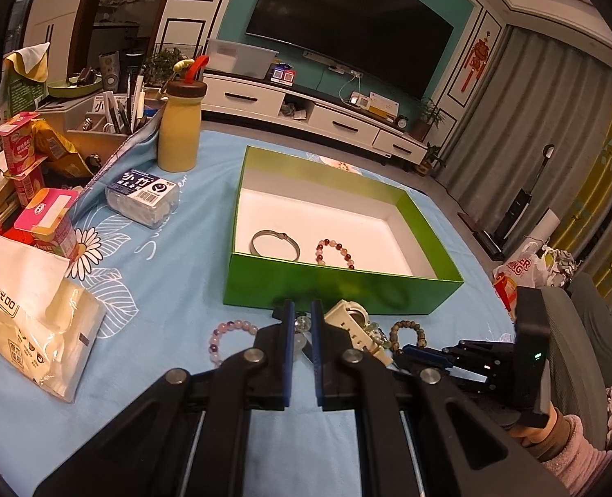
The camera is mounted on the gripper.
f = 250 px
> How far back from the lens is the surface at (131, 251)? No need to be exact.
Estimated at 0.22 m.
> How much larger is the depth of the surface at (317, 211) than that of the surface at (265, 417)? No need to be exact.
That's about 0.22 m.
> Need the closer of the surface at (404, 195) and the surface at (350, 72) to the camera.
Closer: the surface at (404, 195)
